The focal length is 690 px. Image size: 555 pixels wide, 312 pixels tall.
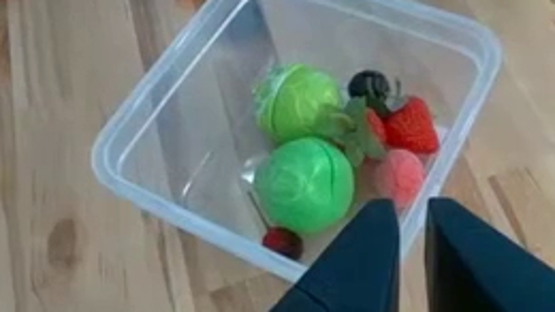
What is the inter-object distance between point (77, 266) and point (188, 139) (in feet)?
0.327

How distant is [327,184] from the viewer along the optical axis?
36.1 cm

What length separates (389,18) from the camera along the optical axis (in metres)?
0.387

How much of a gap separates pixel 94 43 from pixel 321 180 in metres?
0.225

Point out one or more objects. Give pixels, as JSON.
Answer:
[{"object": "tupperware", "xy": [144, 118]}]

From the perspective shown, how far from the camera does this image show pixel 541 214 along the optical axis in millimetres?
375

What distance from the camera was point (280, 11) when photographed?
17.87 inches

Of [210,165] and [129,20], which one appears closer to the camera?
[210,165]

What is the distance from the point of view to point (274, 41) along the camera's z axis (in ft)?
1.537

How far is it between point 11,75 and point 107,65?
68 mm

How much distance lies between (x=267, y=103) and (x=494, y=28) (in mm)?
168

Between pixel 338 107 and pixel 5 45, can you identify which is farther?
pixel 5 45

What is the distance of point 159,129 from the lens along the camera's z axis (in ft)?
1.478

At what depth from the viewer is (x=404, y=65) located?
439 millimetres

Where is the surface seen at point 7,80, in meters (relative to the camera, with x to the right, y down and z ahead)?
(-0.185, -0.053, 0.493)

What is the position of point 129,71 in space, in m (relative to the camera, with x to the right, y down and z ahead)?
(-0.100, -0.058, 0.481)

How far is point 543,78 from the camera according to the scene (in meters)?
0.422
